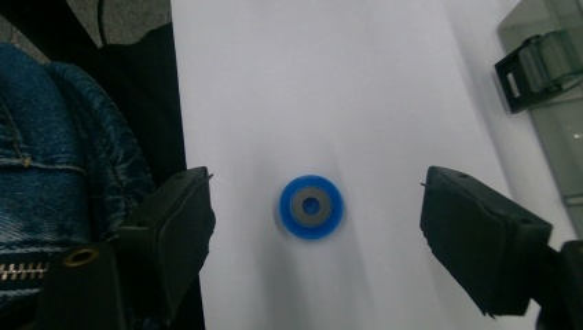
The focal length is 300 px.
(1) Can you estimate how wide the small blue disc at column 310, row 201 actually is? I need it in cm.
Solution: Approximately 2.9 cm.
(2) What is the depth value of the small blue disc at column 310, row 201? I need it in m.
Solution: Approximately 0.140 m.
